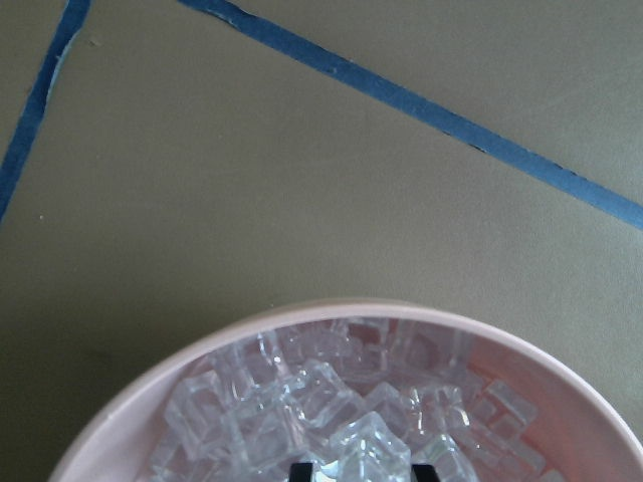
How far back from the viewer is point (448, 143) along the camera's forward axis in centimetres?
21.9

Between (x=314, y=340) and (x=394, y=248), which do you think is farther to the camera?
(x=394, y=248)

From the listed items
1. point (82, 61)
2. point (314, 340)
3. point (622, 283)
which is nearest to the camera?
point (314, 340)

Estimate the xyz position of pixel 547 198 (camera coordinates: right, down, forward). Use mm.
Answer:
(108, -20, 224)

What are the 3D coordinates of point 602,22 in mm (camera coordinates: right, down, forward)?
(130, -101, 214)

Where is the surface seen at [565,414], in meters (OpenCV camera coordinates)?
(0.084, 0.061, 0.161)

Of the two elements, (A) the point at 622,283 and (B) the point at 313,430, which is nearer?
(B) the point at 313,430

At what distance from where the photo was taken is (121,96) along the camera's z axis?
21.2 centimetres

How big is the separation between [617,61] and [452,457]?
0.193 m

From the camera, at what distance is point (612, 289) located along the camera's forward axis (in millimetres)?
232

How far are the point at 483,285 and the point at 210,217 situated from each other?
0.449ft

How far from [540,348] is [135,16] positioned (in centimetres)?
25.0

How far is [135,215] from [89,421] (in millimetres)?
106

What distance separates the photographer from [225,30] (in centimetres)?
20.9

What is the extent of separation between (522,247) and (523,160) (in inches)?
1.66

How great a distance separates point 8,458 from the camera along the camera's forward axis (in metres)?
0.232

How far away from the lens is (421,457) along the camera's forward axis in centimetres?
17.7

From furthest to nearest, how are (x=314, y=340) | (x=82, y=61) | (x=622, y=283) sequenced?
(x=622, y=283) > (x=82, y=61) > (x=314, y=340)

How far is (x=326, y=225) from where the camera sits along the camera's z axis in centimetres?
22.3

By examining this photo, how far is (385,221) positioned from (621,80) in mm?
129

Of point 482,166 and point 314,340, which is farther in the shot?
point 482,166

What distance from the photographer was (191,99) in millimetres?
213

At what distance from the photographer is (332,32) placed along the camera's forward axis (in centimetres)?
21.1
